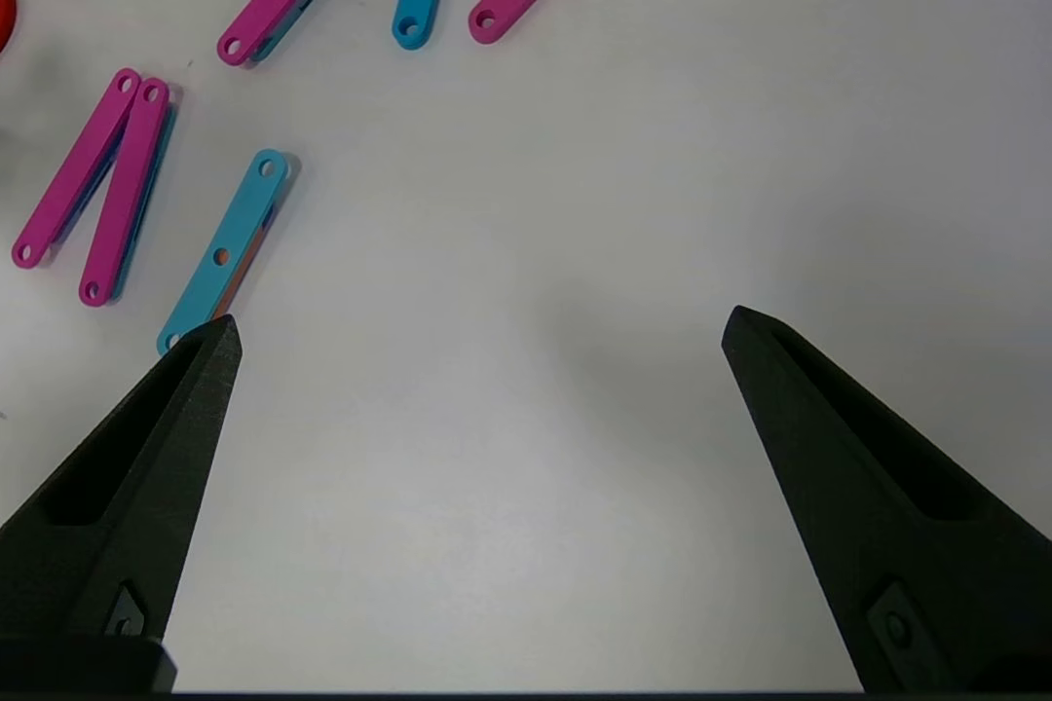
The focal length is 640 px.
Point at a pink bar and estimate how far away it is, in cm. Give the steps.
Pixel: (101, 132)
Endpoints: (20, 267), (136, 73)
Size in the image = √((136 − 20)² + (267 − 73)²) = 226 px
Physical size ≈ 12.8 cm
Depth = focal length × physical size ÷ size in the image = 640 × 12.8 ÷ 226 = 36.2 cm
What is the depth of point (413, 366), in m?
0.293
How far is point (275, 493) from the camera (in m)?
0.307
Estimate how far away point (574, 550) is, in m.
0.262
